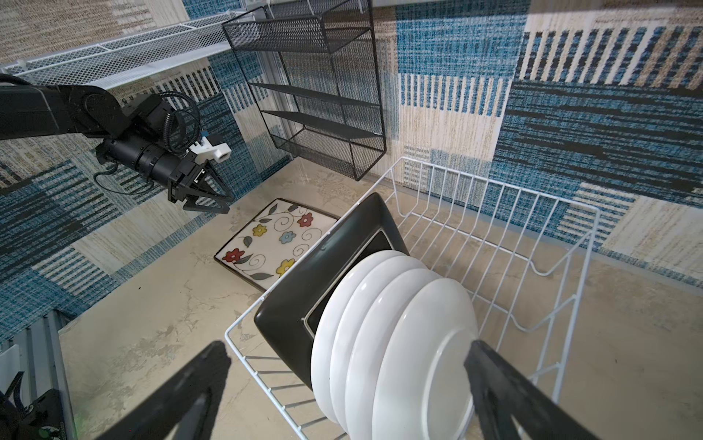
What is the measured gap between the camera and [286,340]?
240mm

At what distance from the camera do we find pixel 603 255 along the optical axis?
444 millimetres

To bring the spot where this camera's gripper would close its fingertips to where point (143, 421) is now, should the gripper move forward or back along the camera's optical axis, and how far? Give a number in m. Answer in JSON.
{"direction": "back", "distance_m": 0.035}

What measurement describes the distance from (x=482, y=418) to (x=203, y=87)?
0.797m

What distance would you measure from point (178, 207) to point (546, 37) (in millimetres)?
856

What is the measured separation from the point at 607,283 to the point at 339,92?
62.5 cm

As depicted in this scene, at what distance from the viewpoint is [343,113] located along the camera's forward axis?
0.656m

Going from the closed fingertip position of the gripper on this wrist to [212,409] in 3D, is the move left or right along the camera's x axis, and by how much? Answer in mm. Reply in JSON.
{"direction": "left", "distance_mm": 46}

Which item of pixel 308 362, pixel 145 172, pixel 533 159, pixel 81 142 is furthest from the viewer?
pixel 81 142

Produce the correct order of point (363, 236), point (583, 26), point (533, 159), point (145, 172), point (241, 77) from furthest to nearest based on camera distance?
point (241, 77) → point (533, 159) → point (145, 172) → point (583, 26) → point (363, 236)

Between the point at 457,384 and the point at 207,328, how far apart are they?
43.2cm

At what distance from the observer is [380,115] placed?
1.834 feet

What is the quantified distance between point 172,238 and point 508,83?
2.835ft

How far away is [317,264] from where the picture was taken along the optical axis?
0.263 meters

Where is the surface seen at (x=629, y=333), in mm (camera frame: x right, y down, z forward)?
(398, 153, 347)

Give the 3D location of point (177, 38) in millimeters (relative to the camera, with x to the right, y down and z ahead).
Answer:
(-383, -376, 554)

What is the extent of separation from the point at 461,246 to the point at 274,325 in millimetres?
399

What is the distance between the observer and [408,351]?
0.728 feet

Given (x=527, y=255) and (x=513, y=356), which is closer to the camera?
(x=513, y=356)

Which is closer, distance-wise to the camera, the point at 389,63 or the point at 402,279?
the point at 402,279

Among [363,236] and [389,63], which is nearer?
[363,236]

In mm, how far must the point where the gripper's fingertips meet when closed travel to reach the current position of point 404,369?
154

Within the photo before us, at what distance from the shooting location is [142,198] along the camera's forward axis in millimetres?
623

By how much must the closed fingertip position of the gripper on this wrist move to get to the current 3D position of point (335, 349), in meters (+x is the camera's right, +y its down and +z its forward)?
(-0.010, 0.069, 0.143)

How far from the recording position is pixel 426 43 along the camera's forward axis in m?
0.453

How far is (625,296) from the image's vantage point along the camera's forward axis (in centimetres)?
38.1

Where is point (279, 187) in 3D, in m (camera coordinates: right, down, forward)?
(-0.208, -0.083, 0.750)
